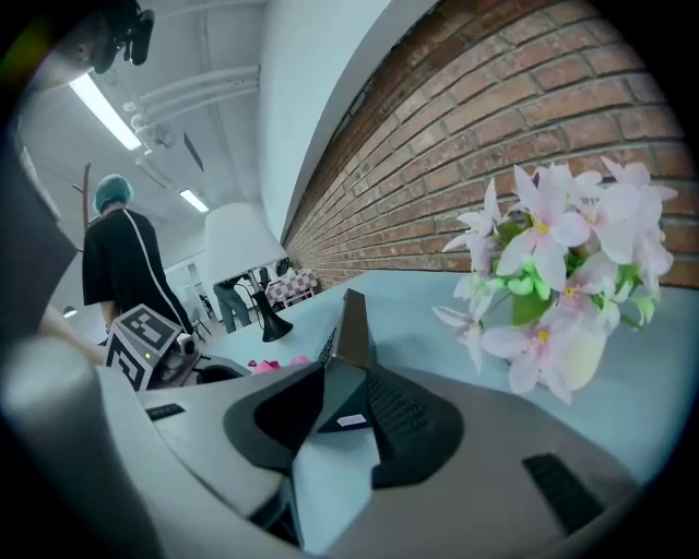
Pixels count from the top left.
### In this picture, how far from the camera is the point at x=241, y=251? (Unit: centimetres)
32.2 cm, roughly.

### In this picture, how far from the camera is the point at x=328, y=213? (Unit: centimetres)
104.1 cm, roughly.

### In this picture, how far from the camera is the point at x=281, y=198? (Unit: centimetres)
152.8 cm, roughly.

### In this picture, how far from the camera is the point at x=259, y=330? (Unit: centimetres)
50.5 cm, roughly.

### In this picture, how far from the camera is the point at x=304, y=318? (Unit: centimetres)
49.9 cm, roughly.

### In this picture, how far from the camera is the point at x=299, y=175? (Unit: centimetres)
87.5 cm, roughly.

